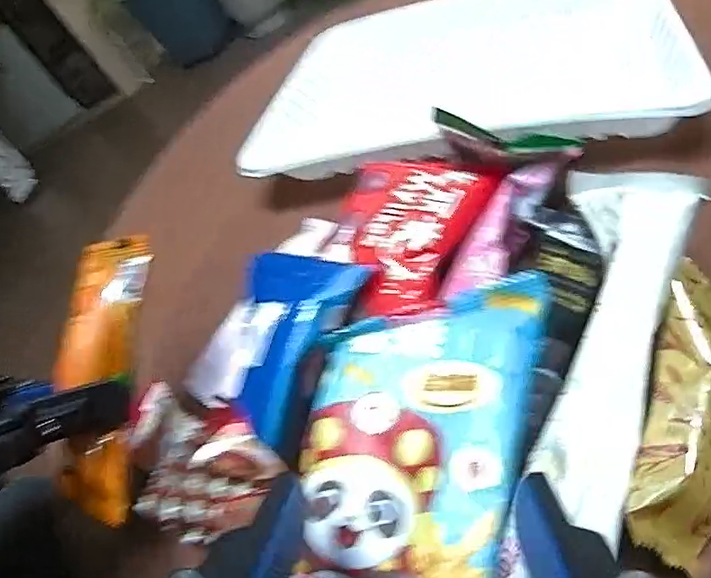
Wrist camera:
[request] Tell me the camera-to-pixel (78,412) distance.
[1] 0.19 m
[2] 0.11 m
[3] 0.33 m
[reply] 1
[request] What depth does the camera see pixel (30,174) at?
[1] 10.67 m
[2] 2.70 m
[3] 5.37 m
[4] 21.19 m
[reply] 2
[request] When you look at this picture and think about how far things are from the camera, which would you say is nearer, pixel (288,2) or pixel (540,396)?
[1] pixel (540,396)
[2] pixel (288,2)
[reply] 1
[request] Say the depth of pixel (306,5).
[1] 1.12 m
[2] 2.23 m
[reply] 2
